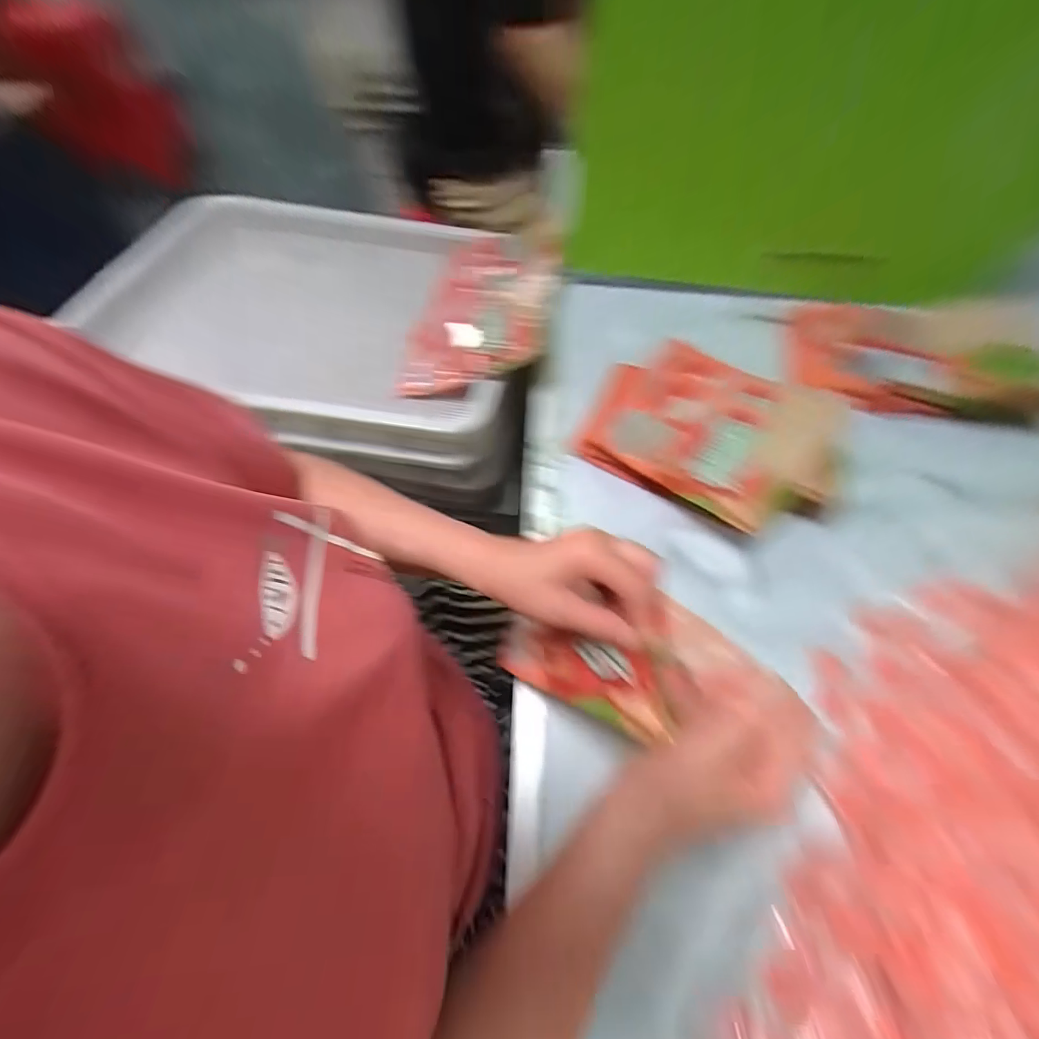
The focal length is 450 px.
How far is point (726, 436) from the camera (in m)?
0.51
